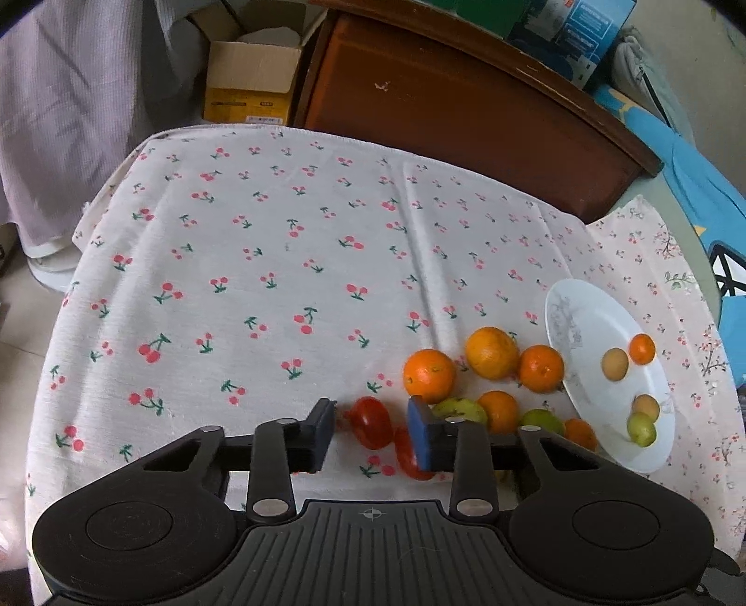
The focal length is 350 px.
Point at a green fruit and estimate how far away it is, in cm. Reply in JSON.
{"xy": [454, 407], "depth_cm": 16.7}
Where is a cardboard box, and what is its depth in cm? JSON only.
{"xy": [250, 79], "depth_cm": 36.0}
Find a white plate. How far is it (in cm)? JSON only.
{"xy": [586, 322], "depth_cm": 29.8}
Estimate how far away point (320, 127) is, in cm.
32.7
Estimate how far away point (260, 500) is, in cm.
6.2
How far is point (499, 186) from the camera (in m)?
0.388
